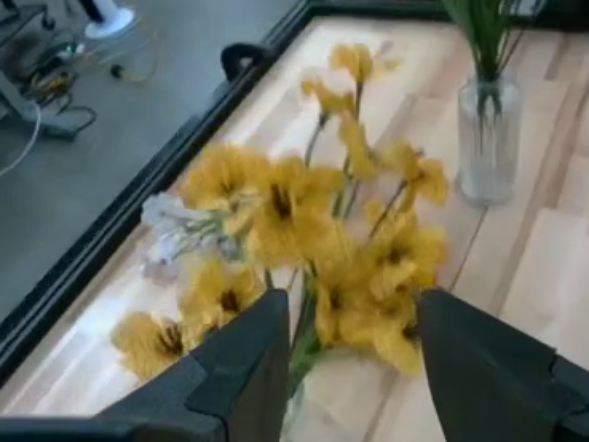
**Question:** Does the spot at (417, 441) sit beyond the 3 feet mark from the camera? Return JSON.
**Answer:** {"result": false}

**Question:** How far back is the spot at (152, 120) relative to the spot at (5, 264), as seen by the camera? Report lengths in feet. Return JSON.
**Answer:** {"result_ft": 1.1}

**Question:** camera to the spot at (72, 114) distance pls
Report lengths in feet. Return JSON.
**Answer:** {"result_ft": 8.1}

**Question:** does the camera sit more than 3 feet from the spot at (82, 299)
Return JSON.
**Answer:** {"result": false}

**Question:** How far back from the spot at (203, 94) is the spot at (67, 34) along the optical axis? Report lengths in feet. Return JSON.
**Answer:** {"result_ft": 2.4}

